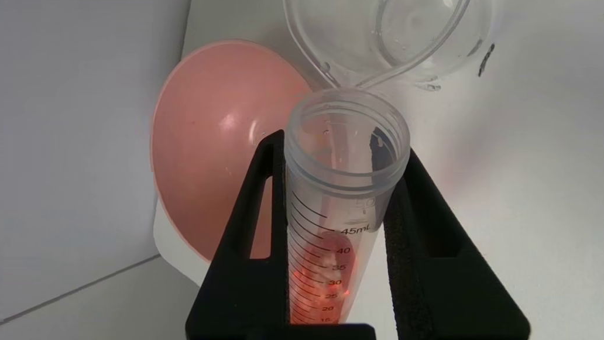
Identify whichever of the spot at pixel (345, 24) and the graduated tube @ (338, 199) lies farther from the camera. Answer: The farther one is the spot at pixel (345, 24).
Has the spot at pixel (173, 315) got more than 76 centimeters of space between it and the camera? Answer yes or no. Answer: no
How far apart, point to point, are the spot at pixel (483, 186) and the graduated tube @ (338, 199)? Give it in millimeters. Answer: About 178 millimeters, straight-line.
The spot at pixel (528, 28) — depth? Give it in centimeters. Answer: It's about 21.3 centimeters away.
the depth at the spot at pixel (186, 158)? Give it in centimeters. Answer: The camera is 29.3 centimeters from the spot at pixel (186, 158).
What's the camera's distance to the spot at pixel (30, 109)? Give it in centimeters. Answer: Roughly 25.6 centimeters from the viewpoint.
